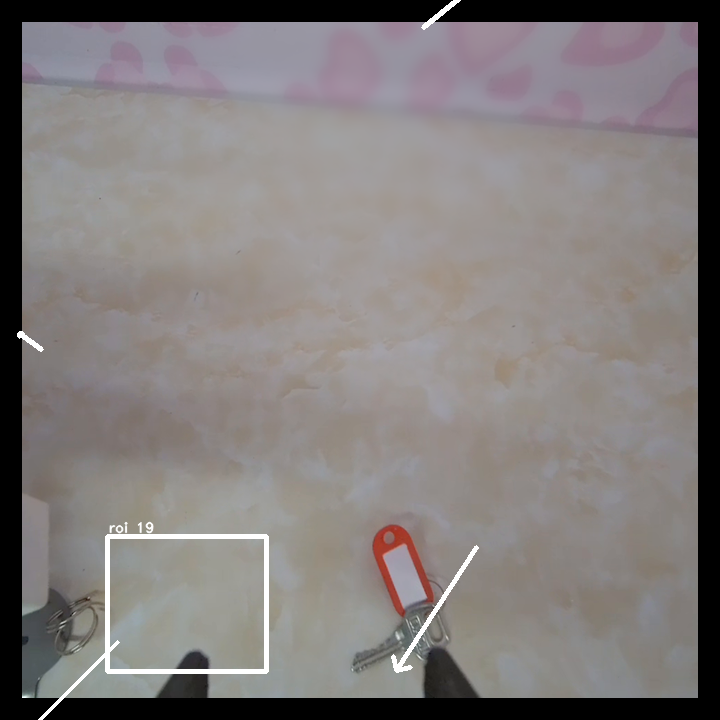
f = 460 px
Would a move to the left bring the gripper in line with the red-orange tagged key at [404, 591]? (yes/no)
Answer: No
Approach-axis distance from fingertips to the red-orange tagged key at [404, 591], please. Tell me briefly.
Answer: 4.7 inches or so.
